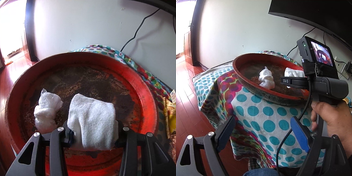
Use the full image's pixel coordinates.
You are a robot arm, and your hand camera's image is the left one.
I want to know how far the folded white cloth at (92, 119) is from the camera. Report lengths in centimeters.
about 7.4 centimeters
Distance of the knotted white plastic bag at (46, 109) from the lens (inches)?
about 4.4 inches
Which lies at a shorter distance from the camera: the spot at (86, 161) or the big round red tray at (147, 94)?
the spot at (86, 161)
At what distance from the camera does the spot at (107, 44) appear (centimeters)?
about 39.8 centimeters
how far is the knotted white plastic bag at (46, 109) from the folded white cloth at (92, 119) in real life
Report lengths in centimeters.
about 7.7 centimeters
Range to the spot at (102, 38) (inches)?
about 15.7 inches
